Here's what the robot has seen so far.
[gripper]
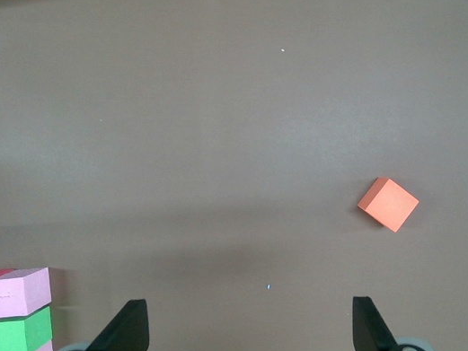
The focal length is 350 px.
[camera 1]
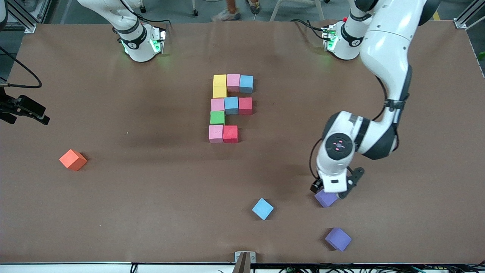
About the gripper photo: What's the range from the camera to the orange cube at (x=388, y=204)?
Roughly 53.4 cm.
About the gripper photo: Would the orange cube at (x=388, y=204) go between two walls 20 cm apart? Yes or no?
Yes.
